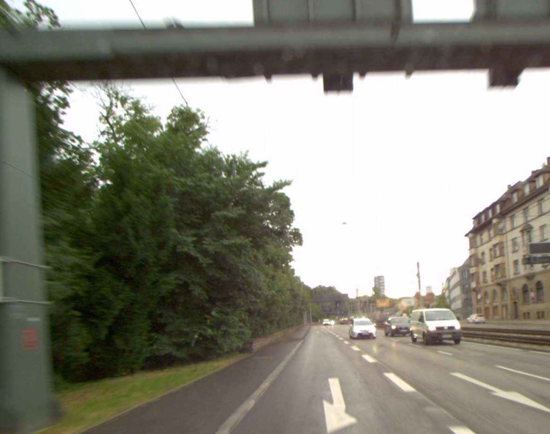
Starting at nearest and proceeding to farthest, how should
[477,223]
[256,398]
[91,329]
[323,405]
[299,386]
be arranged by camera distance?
[323,405] < [256,398] < [299,386] < [91,329] < [477,223]

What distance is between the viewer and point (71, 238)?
530 inches

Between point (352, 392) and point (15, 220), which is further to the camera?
point (352, 392)

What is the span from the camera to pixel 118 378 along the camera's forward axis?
13670mm

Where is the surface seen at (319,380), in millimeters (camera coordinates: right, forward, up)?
(1183, 10793, -4356)

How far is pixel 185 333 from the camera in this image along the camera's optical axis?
15945 millimetres

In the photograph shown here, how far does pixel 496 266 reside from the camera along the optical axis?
61.0 m

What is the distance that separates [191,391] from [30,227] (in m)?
4.93

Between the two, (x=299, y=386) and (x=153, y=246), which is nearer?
(x=299, y=386)

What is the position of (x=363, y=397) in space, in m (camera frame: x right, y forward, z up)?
(1.85, 8.21, -3.74)

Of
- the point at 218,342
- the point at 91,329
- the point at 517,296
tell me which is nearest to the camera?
the point at 91,329

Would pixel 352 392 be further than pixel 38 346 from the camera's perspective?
Yes

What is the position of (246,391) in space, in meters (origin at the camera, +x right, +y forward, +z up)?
(-0.68, 9.39, -4.00)

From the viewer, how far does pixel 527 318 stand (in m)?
51.9

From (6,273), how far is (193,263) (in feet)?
35.4

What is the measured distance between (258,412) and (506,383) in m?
6.02

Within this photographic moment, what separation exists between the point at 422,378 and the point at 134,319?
908 centimetres

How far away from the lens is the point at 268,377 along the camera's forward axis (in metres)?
11.6

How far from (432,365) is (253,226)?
9519 millimetres

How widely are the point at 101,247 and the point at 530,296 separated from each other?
56189 millimetres

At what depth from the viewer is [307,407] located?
24.3ft

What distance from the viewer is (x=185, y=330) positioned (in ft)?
52.1

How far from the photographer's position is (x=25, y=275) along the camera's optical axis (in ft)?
22.2
